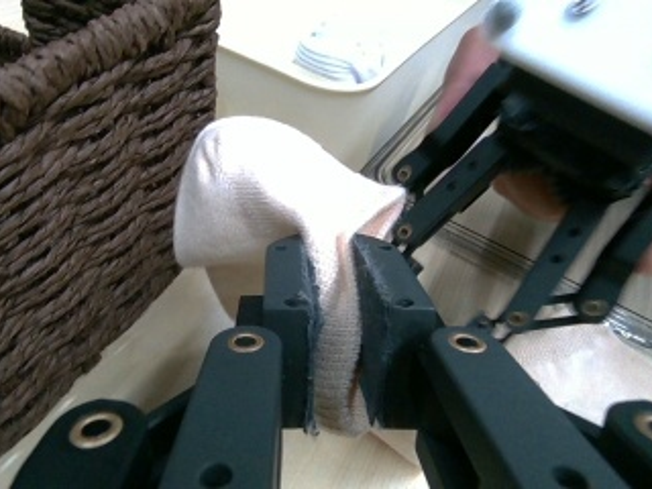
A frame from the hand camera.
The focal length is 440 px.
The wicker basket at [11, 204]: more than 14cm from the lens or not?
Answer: Nope
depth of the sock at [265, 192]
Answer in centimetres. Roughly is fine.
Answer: It's about 10cm away.
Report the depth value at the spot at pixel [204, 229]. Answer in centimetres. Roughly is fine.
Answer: I'd estimate 12cm.
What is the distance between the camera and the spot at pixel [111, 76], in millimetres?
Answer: 107mm or so.
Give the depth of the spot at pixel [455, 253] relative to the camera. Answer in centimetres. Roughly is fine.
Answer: Around 24cm.
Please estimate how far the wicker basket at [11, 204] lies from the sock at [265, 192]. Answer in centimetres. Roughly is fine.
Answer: Straight line: 6cm.
